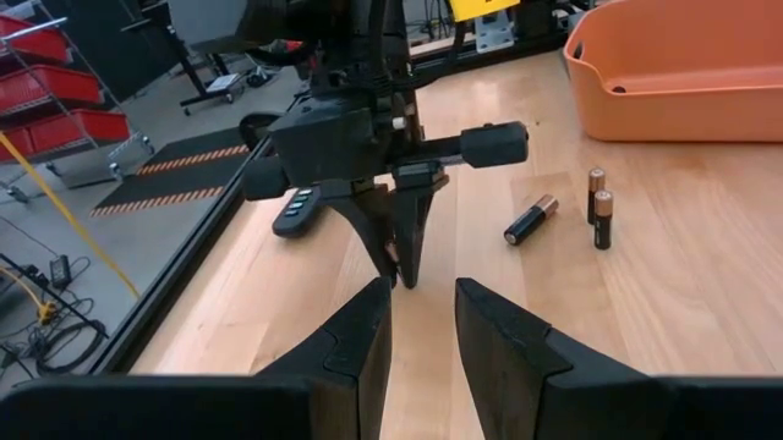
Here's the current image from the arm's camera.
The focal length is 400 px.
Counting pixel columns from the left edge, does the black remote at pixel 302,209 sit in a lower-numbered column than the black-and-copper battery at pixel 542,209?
yes
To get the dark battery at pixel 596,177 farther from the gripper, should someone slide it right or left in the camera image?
right
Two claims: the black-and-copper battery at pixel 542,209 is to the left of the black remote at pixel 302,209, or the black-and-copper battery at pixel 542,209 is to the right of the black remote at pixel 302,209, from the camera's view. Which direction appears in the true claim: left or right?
right
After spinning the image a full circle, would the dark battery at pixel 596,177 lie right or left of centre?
right
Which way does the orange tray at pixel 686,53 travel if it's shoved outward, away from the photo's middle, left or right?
right
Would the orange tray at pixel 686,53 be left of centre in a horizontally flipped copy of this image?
yes
